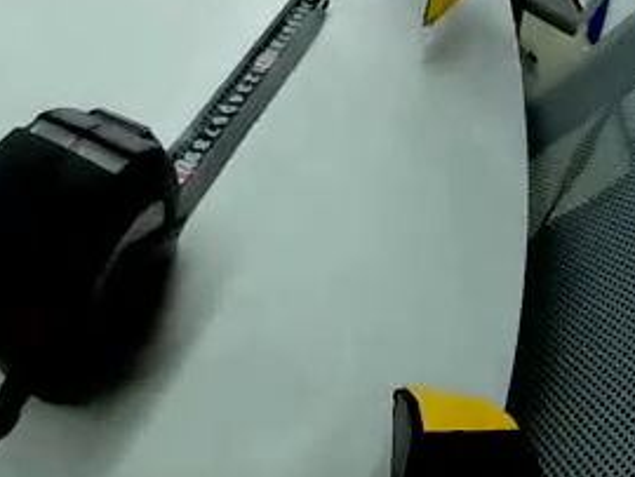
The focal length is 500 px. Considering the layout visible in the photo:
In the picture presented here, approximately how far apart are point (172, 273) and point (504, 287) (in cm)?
17.1

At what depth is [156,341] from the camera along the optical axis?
0.588 feet

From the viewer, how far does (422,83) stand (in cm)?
33.3

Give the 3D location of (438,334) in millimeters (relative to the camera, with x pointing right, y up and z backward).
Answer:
(58, -45, -226)

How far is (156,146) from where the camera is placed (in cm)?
13.2

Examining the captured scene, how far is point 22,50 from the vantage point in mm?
242

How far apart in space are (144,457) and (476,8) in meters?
0.473

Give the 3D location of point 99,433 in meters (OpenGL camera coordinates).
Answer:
(-0.071, -0.071, -0.153)

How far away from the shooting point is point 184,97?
257 millimetres

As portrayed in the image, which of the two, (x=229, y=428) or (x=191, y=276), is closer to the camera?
(x=229, y=428)

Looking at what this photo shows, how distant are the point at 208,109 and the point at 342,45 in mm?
134

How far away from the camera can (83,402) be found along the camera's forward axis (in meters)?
0.156

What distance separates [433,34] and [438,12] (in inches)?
1.65

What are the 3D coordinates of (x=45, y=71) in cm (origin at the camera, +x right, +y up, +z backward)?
(-15.1, 9.4, -23.7)

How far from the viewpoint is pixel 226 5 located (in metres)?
0.323

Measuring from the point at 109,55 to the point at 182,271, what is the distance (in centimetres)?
15.2

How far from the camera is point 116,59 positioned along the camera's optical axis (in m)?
0.259

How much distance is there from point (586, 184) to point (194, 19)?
1.011 feet

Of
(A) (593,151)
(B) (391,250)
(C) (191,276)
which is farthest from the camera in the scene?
(A) (593,151)

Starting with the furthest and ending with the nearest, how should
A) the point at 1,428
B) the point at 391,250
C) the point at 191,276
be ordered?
the point at 391,250, the point at 191,276, the point at 1,428

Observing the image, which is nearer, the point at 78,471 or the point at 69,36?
the point at 78,471

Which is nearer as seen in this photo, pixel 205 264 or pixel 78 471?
pixel 78 471

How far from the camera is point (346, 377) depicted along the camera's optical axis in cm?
20.0
